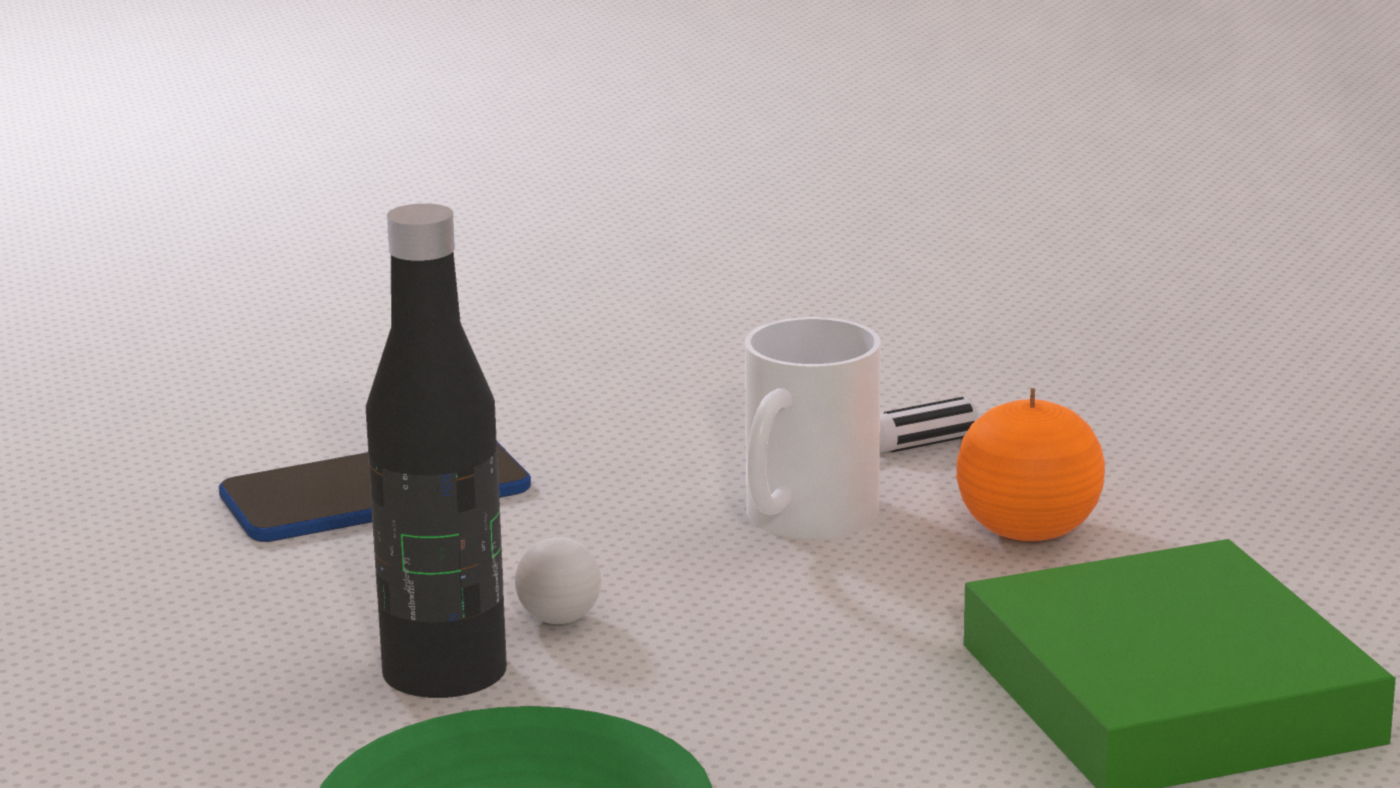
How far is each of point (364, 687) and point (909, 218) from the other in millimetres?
740

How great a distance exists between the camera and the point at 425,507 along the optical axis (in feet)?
4.46

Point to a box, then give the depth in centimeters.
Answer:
[1176, 666], 134.1 centimeters

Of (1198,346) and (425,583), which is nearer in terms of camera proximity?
(425,583)

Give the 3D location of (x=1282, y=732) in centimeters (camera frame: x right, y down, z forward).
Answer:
(26.0, 15.1, 131.9)

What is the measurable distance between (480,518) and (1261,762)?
1.221 ft

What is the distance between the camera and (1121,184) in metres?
2.09

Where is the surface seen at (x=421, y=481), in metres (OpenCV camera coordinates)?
(-0.128, 0.040, 1.355)

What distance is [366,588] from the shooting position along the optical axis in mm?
1509

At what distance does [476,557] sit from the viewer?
137.8 centimetres

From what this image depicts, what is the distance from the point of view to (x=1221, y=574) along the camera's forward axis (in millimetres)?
1428

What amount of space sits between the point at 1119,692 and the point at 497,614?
296mm

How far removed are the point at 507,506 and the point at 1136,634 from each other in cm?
38.6

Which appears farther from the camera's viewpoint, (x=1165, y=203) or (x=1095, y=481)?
(x=1165, y=203)

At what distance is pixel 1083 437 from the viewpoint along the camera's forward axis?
4.995 feet

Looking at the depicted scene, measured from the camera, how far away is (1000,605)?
140.1cm

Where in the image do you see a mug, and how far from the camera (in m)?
(812,427), 1.531 m

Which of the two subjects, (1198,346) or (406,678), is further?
(1198,346)

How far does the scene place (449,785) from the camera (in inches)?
51.61
